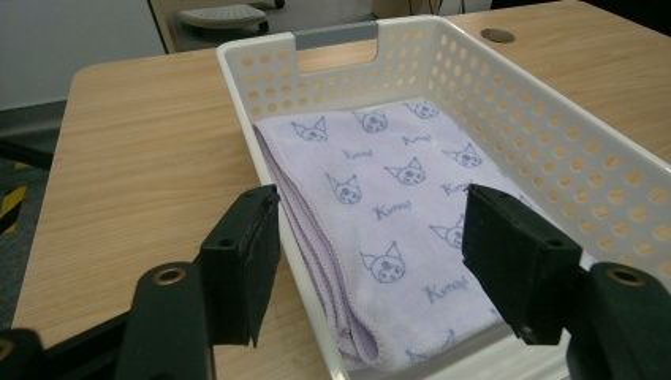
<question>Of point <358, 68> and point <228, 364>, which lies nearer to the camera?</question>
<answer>Point <228, 364></answer>
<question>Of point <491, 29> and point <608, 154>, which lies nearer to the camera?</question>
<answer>Point <608, 154></answer>
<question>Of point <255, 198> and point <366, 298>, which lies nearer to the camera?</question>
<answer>Point <255, 198></answer>
